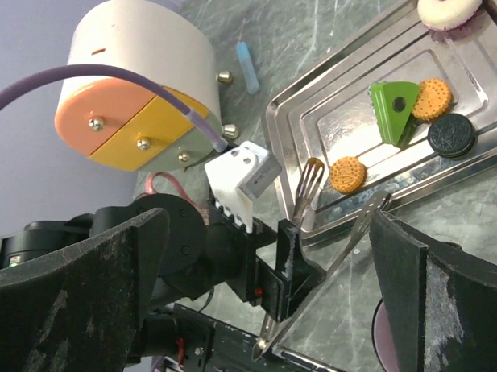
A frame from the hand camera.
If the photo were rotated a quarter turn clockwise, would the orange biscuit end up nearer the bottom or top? bottom
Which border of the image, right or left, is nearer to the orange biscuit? right
